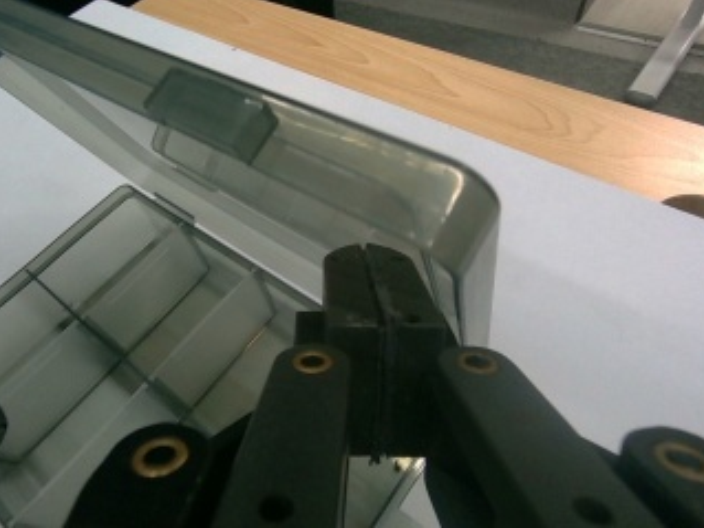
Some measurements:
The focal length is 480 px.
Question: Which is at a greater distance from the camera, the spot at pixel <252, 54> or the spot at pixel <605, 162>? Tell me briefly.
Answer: the spot at pixel <252, 54>

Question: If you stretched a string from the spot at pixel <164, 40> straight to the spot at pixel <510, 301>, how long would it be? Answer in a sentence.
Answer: It's about 361 mm.

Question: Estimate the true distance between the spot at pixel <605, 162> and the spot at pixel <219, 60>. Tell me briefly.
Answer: Roughly 293 mm in a straight line.

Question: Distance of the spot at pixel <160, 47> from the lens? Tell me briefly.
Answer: Depth: 398 mm.

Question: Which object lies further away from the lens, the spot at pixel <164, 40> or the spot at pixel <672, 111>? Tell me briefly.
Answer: Probably the spot at pixel <672, 111>.

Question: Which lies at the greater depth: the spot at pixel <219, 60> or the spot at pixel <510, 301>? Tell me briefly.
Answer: Looks like the spot at pixel <219, 60>.

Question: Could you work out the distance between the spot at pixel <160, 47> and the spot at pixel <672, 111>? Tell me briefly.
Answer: Best guess: 1289 mm.

